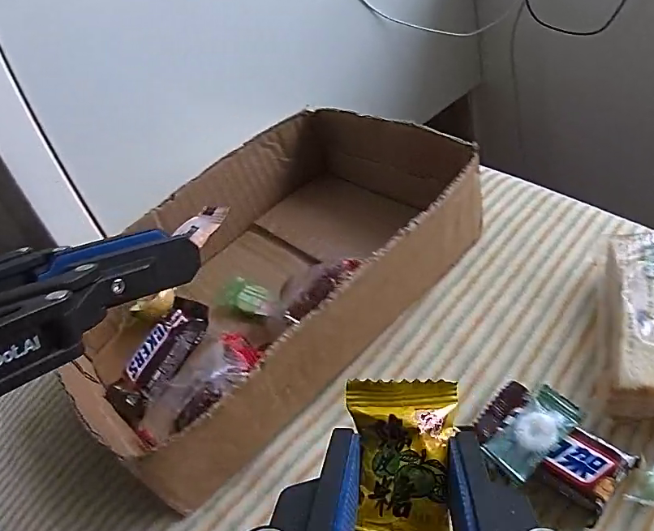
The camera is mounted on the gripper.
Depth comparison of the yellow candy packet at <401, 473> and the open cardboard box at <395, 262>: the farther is the open cardboard box.
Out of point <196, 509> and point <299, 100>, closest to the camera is point <196, 509>.
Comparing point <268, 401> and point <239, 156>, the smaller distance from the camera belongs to point <268, 401>.
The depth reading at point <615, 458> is 18 centimeters.
